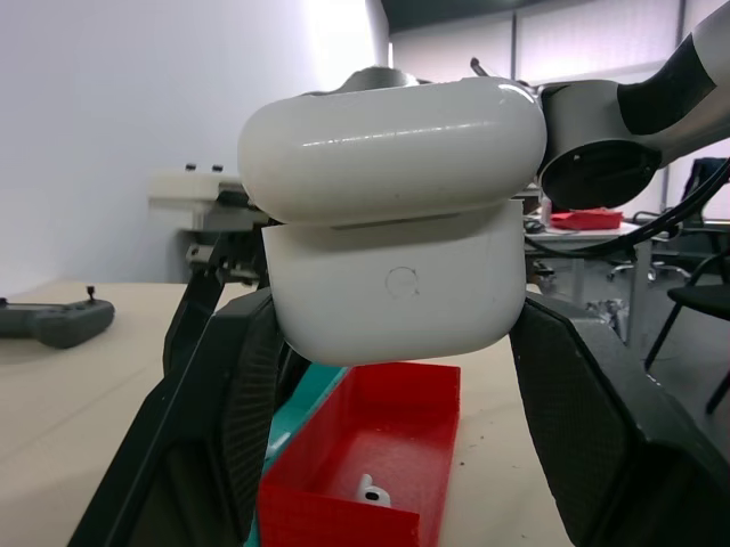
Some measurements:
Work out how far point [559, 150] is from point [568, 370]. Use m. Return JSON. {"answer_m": 0.261}
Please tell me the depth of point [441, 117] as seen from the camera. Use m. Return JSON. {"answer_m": 0.071}
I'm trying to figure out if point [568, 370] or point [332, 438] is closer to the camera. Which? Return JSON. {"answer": "point [568, 370]"}
